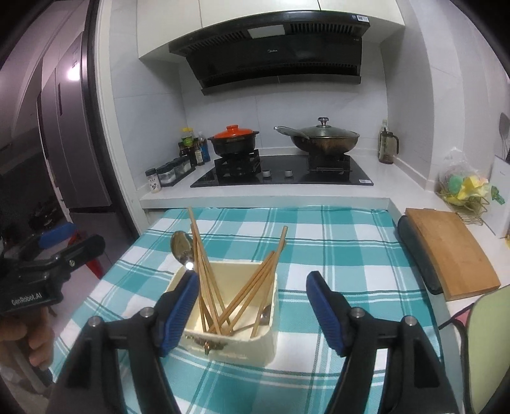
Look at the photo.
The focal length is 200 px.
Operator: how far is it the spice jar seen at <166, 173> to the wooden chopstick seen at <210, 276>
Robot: 72.4cm
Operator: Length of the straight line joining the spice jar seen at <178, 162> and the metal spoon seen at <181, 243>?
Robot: 78.5cm
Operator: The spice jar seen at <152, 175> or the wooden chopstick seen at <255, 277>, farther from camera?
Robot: the spice jar
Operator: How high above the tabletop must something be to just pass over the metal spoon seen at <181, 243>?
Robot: 17.8cm
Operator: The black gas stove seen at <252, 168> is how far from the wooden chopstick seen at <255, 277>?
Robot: 67.8cm
